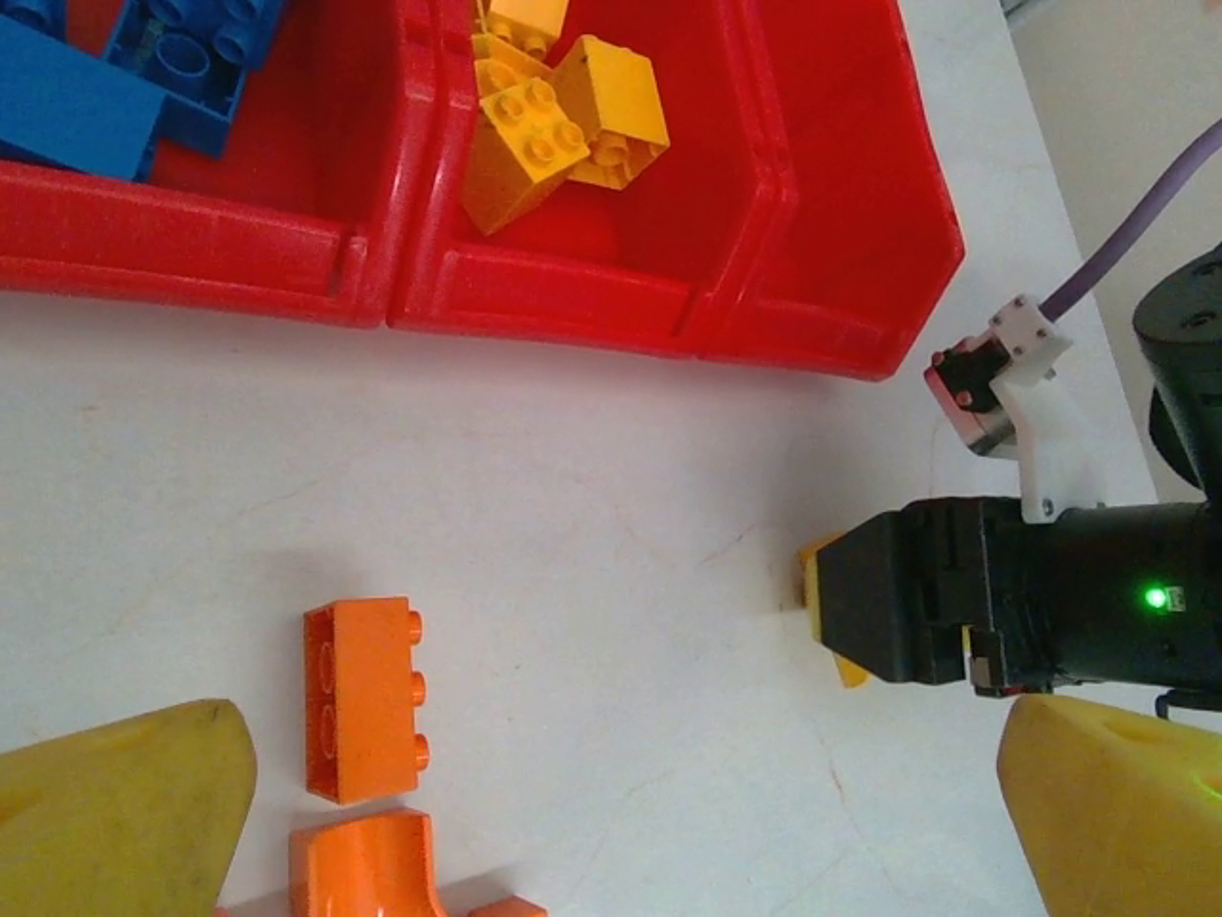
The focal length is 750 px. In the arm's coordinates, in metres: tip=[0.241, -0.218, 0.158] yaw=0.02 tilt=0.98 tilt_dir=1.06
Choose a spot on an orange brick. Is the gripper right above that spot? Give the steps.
Orange brick: at (363, 698)
Spot straight below the gripper: (348, 736)
Gap right in the image ~ 0.002 m
Gap up in the image ~ 0.009 m
Image right, in the arm's axes = (cos(yaw), sin(yaw)) = (cos(0.02), sin(0.02)) = (1.000, 0.020)
Image up, in the arm's axes = (-sin(yaw), cos(yaw)) = (-0.020, 1.000)
Move = gap right * image right + gap up * image up = 0.002 * (1.000, 0.020) + 0.009 * (-0.020, 1.000) = (0.002, 0.009) m
Goal = tip + move = (0.241, -0.218) + (0.002, 0.009) = (0.243, -0.209) m
Length of the move = sqrt(0.002**2 + 0.009**2) = 0.009 m
Lined up (within 0.02 m)? 0.009 < 0.02, so yes
